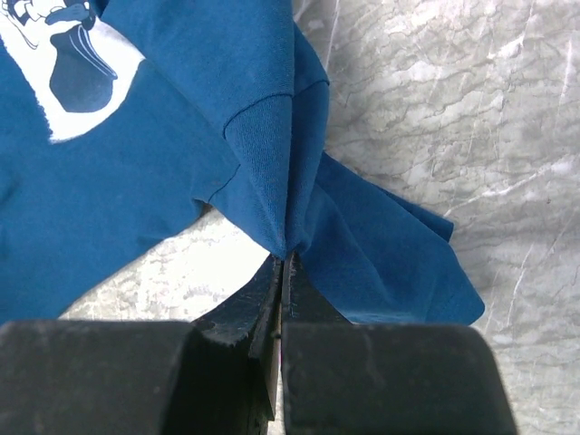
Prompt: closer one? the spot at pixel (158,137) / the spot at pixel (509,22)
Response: The spot at pixel (509,22)

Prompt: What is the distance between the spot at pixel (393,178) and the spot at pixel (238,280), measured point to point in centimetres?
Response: Around 13.2 centimetres

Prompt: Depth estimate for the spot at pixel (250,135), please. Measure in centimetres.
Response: Around 15.6 centimetres

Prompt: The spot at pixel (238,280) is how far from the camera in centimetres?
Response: Around 26.2 centimetres

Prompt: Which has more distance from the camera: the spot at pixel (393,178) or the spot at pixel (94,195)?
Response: The spot at pixel (94,195)

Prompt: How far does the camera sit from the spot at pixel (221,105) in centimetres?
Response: Around 16.9 centimetres

